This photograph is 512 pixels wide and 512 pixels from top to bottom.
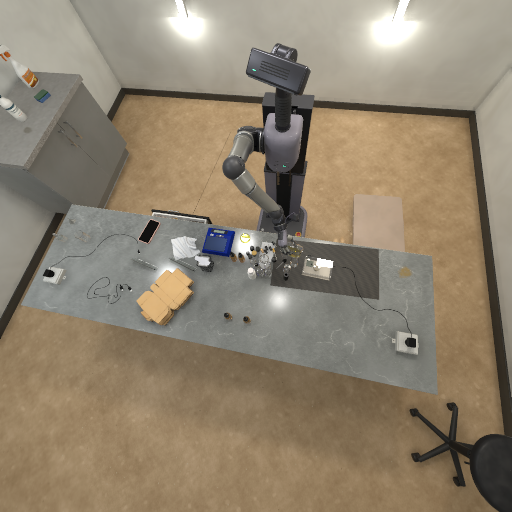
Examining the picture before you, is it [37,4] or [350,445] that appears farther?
[37,4]

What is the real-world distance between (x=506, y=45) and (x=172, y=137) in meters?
3.08

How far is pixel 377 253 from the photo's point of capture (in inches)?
54.82

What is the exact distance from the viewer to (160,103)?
10.023ft

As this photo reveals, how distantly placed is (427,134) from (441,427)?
2606 mm

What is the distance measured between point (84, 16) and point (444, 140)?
12.244 ft

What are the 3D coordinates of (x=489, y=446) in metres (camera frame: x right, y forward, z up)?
(1.130, 1.219, -0.922)

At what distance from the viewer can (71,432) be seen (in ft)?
6.19

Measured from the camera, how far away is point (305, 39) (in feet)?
7.38

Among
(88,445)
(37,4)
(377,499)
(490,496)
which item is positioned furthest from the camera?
(37,4)

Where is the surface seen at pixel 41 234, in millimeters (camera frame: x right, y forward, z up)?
(-2050, 2406, 206)

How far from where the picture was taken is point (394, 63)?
228.7cm

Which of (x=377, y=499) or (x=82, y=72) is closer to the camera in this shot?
(x=377, y=499)

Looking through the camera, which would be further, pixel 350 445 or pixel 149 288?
pixel 350 445

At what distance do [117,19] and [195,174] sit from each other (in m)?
1.57

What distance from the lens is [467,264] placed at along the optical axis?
2083 mm

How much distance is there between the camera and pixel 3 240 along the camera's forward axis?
6.891ft

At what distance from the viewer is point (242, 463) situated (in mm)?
1734

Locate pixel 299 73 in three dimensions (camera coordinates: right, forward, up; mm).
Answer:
(139, 802, 582)

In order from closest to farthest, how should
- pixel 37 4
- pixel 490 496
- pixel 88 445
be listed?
pixel 490 496, pixel 88 445, pixel 37 4

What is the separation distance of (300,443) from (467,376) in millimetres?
1286

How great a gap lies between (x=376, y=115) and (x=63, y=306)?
3.26 meters

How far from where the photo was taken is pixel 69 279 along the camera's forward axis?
1.49 m
